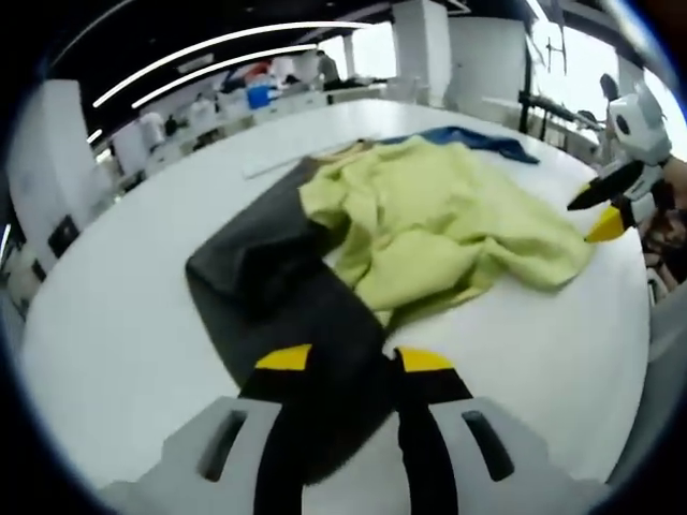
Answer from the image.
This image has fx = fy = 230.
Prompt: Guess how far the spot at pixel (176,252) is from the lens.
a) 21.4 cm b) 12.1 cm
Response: a)

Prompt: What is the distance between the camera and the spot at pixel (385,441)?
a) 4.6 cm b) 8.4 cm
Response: b)

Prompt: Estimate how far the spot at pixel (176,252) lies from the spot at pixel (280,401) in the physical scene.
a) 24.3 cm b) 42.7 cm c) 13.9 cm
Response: a)

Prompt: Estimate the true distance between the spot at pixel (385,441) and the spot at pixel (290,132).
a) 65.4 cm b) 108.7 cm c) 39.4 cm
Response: a)

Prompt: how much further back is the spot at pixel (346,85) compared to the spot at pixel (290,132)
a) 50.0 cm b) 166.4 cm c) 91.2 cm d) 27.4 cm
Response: b)

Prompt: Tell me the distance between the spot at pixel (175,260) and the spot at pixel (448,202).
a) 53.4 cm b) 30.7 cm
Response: b)

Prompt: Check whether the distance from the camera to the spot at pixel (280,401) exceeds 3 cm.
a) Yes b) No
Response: a)

